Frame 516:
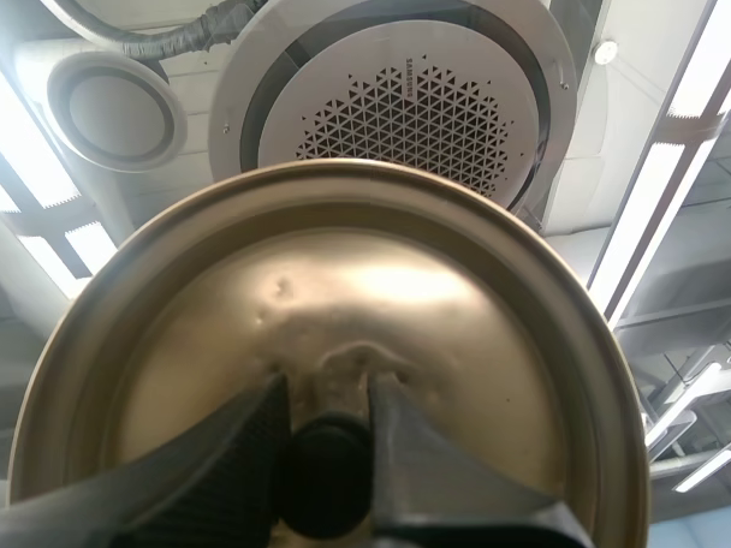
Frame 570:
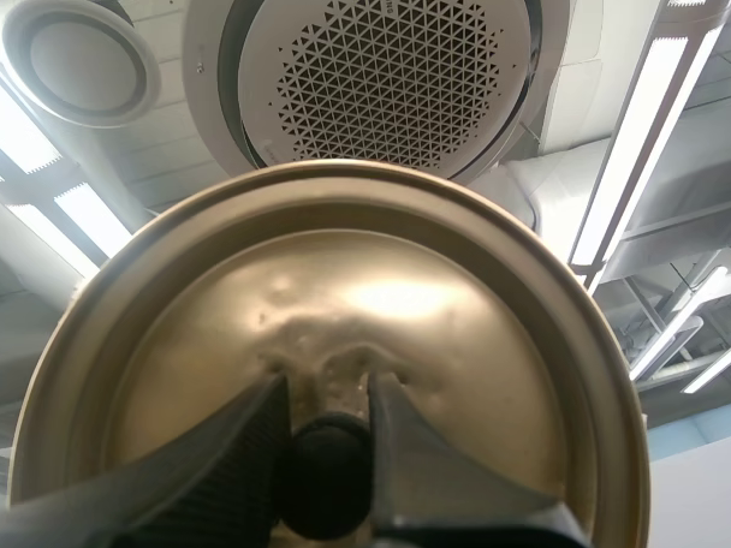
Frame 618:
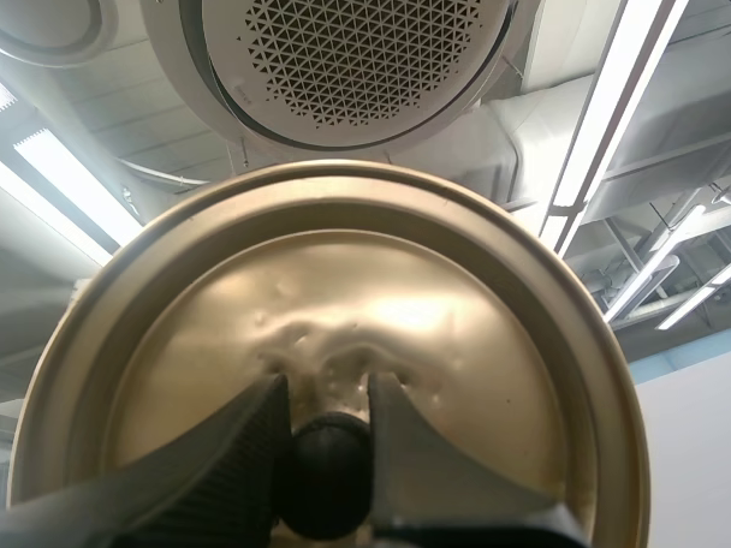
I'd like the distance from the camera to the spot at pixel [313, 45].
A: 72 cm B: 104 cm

B: 104 cm

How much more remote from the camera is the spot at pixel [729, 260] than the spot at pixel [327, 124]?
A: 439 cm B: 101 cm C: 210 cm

C: 210 cm

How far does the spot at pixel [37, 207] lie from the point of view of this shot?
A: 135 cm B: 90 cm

A: 135 cm

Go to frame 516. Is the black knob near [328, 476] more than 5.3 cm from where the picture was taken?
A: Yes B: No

A: Yes

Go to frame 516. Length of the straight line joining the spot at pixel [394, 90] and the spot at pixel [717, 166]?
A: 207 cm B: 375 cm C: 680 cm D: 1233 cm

A: 207 cm

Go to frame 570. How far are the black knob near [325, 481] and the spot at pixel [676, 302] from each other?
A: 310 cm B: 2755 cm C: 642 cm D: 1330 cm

A: 310 cm

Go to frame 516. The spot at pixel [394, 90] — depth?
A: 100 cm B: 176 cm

A: 100 cm

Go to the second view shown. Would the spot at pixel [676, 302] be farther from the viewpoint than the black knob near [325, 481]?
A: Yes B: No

A: Yes

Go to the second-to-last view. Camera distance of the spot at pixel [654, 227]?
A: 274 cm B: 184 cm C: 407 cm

B: 184 cm

